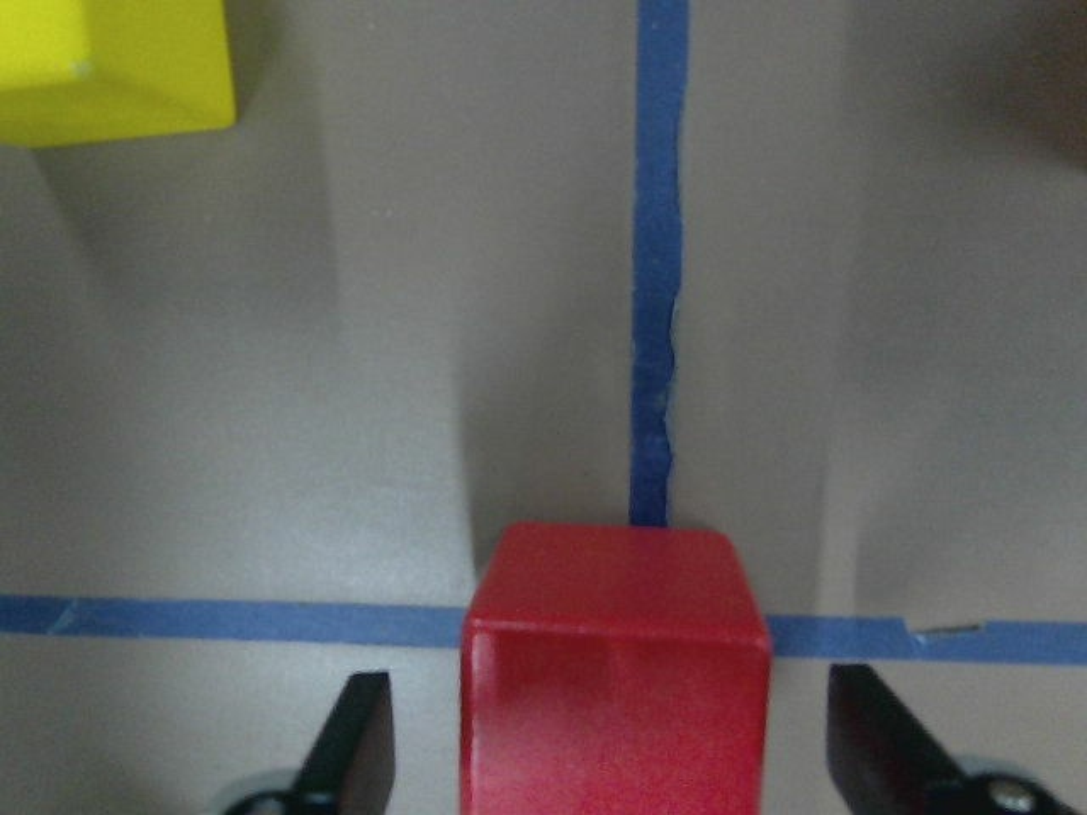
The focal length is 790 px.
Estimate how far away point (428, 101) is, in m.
0.157
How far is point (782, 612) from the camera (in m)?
0.170
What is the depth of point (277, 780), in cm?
18.8
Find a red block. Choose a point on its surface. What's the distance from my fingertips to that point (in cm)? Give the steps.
Where the fingertips would meet: at (606, 697), depth ≈ 16.0 cm
Red block: at (617, 649), depth ≈ 12.4 cm
Forward = object depth − fingertip depth = 12.4 − 16.0 = -3.6 cm
Right of the fingertips ≈ -0.1 cm
Down from the fingertips ≈ -2.1 cm
Distance = √(forward² + right² + down²) = √((-3.6)² + (-0.1)² + (-2.1)²) = 4.2 cm
